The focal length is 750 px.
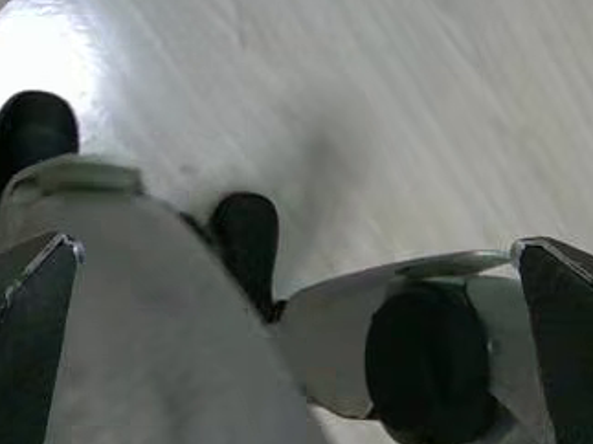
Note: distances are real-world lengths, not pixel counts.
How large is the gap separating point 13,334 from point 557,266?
7.2 cm

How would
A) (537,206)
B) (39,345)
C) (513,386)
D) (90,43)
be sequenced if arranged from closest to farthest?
(39,345) < (513,386) < (90,43) < (537,206)

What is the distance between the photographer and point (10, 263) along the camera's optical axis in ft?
0.310

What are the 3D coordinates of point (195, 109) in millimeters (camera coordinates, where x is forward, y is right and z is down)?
(656, -90, -101)

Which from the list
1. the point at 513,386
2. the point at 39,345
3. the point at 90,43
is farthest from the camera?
the point at 90,43

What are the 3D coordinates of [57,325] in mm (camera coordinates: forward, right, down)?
(103, -33, 14)

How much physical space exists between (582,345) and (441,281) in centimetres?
28.7

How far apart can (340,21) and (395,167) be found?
15.9 cm

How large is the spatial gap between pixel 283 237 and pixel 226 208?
7.9 centimetres

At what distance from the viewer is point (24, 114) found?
575 millimetres

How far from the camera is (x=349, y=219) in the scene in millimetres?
749

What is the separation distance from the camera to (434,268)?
401 mm

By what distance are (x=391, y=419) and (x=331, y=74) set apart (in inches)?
15.72

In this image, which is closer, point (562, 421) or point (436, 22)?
point (562, 421)

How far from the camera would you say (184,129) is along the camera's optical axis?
0.655m

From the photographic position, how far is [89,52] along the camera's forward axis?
0.608m

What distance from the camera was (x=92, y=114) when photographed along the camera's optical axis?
62.2 cm

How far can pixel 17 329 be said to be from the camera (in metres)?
0.086

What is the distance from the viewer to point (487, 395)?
0.353 meters

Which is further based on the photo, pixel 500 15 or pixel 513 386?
pixel 500 15

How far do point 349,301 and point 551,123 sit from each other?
1.607 feet

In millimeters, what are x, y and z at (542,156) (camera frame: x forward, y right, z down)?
(837, 269, -73)

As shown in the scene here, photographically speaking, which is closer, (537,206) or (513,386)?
(513,386)
